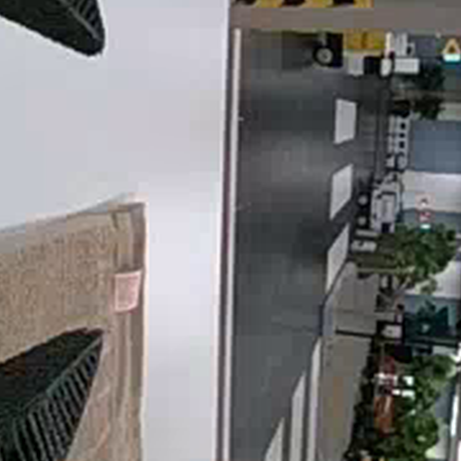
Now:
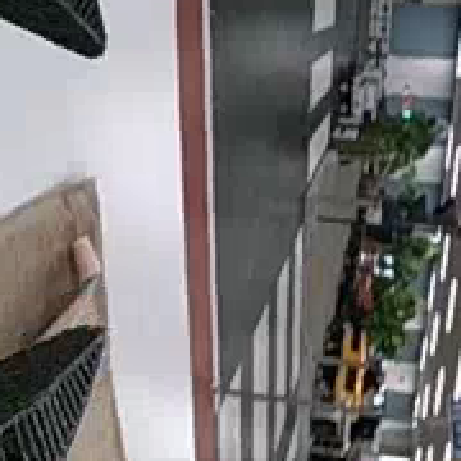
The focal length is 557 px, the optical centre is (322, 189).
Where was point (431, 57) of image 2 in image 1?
[448, 173]
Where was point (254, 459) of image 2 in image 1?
out of view
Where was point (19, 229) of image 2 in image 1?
[66, 234]
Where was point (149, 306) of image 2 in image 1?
[181, 365]
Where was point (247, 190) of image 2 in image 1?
[265, 297]
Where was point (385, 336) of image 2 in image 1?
out of view
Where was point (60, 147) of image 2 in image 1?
[112, 164]
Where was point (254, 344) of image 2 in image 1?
out of view
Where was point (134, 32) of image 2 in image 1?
[189, 72]
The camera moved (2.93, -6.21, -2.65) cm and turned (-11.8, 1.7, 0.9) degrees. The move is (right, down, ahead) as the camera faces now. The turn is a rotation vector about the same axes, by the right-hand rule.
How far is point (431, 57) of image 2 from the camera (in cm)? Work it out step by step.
Match in image 1: (448, 173)
Lens distortion: small
Without the rotation = (448, 173) rotated by (11.8, -1.7, -0.9) degrees = (433, 54)
Parallax in y = 54 - 57 = -3 px, too small to triangulate
Depth by eye: about 1106.9 cm
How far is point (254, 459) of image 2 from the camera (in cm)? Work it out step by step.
Match in image 1: out of view, so can't triangulate
Depth by eye: about 518.5 cm
